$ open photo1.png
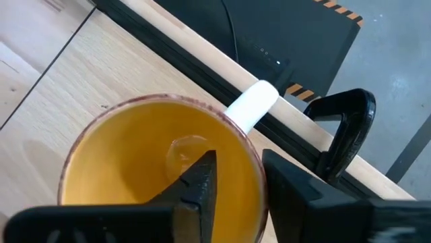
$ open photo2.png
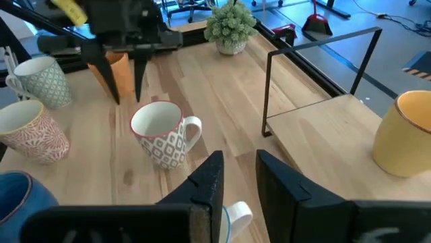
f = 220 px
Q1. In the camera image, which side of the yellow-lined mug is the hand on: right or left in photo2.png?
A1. left

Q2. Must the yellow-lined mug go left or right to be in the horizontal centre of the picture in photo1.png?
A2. right

